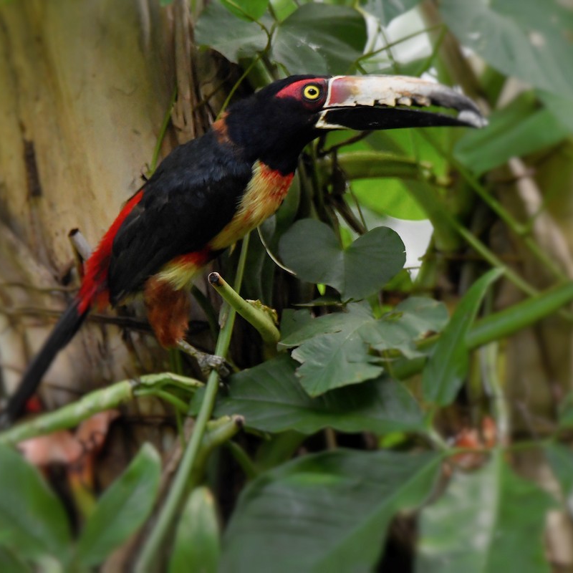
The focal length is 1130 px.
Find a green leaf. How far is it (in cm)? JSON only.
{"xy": [311, 415], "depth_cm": 69.9}
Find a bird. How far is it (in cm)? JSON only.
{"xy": [228, 195], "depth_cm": 70.5}
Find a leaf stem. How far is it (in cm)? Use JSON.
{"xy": [97, 405], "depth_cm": 66.9}
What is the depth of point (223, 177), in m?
0.70
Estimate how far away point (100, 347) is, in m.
0.68
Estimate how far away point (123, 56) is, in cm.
66.2
